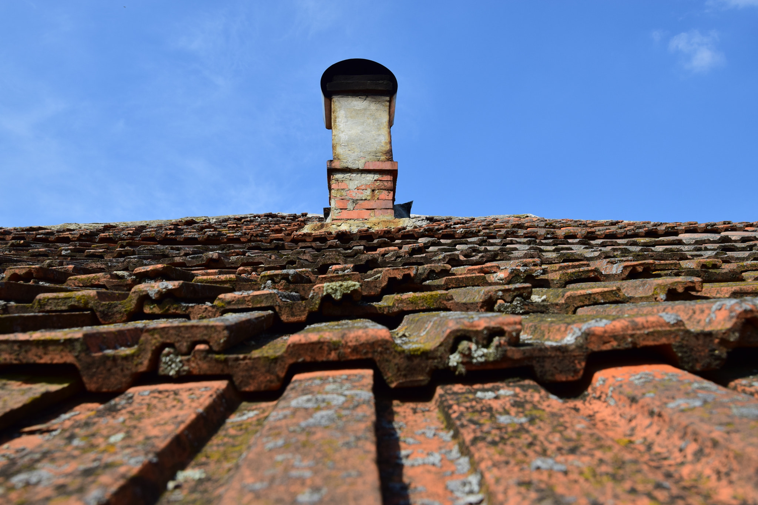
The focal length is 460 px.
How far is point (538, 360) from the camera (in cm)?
100.7
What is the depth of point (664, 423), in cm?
89.5
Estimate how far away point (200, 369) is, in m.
1.01
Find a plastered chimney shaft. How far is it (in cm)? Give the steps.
Location: (359, 140)
Endpoints: (358, 60), (362, 219)
Size in pixels = sqrt((362 - 358)^2 + (219 - 60)^2) = 159 px
Actual size: about 109.3 cm
Depth = focal length * actual size / size in pixels = 460 * 109.3 / 159 = 316.2 cm
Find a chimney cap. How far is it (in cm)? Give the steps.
Location: (361, 71)
Endpoints: (321, 75), (396, 78)
Size in pixels = sqrt((396 - 321)^2 + (78 - 75)^2) = 75 px
Actual size: about 53.3 cm
Depth = focal length * actual size / size in pixels = 460 * 53.3 / 75 = 326.9 cm
